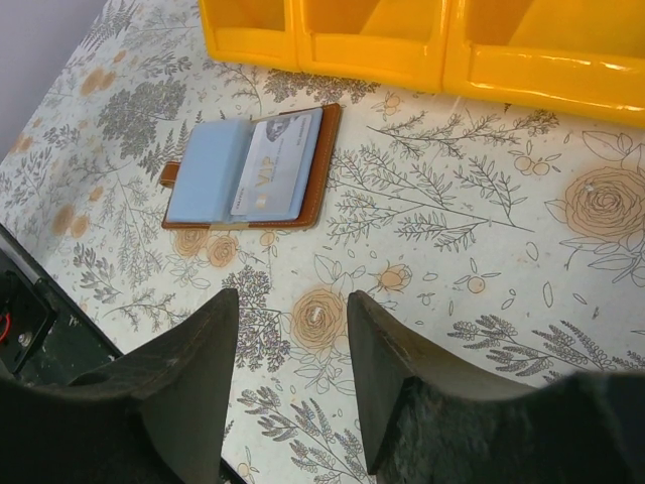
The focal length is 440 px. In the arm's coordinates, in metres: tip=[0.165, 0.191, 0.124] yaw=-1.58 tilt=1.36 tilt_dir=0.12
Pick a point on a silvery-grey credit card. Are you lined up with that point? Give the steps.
Silvery-grey credit card: pixel (279, 138)
Spot straight below the gripper: (404, 359)
Error right in the picture ≈ -0.076 m
Error up in the picture ≈ 0.178 m
Picture right, in the arm's axes = (cos(yaw), sin(yaw)) = (cos(-1.58), sin(-1.58)) = (-0.009, -1.000)
Picture up, in the arm's axes = (-sin(yaw), cos(yaw)) = (1.000, -0.009)
Move = error right × picture right + error up × picture up = -0.076 × (-0.009, -1.000) + 0.178 × (1.000, -0.009) = (0.179, 0.074) m
Target = tip + move = (0.165, 0.191) + (0.179, 0.074) = (0.344, 0.265) m
Distance to move = √(0.179² + 0.074²) = 0.194 m
Lined up (within 0.02 m)? 0.194 ≥ 0.02, so no
